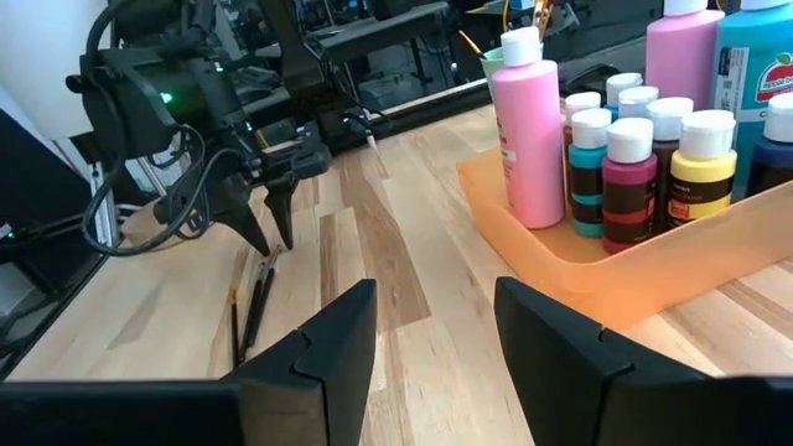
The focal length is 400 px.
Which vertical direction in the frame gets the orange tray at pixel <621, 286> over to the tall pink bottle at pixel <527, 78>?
up
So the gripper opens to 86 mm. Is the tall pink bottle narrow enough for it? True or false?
true
